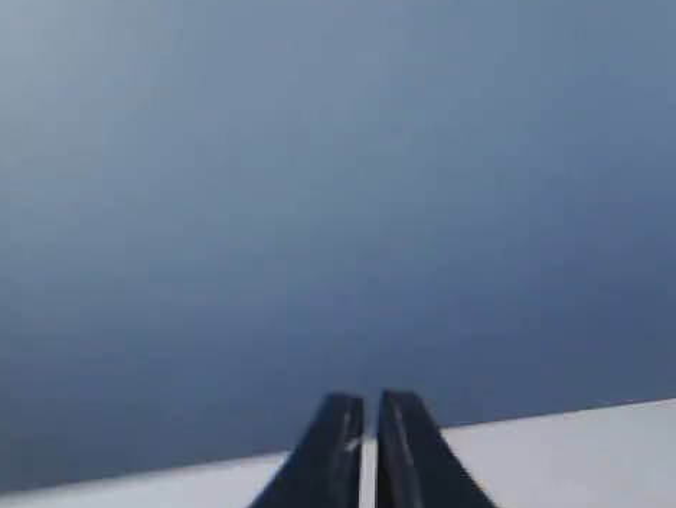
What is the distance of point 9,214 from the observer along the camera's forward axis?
3.154 feet

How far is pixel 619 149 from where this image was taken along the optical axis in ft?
2.873

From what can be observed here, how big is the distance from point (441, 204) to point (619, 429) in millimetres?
372

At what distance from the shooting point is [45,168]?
0.941 m

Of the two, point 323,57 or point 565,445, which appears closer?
point 565,445

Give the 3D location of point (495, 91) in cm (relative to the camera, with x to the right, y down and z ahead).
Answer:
(19.6, -20.2, 87.7)

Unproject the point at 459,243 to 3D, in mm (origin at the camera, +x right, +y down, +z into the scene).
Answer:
(159, -14, 925)

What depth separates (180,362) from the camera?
3.245ft

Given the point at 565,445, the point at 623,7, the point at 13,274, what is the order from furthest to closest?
1. the point at 13,274
2. the point at 623,7
3. the point at 565,445

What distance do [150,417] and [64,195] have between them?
0.323 m

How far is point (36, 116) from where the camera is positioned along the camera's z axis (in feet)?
3.025

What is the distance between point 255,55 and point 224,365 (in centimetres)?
41.4

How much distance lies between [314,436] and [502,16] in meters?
0.844

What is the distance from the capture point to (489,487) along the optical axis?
0.604 m

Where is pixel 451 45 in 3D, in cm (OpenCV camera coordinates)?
(14.0, -25.6, 86.9)

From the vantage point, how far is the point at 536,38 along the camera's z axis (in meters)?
0.858

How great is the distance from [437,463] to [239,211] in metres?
0.864

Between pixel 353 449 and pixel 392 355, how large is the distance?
2.881ft

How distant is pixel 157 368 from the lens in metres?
0.993

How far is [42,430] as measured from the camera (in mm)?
1027

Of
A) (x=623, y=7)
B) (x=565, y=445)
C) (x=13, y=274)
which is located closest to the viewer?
(x=565, y=445)

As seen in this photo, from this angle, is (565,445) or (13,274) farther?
(13,274)

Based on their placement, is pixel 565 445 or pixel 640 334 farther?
pixel 640 334
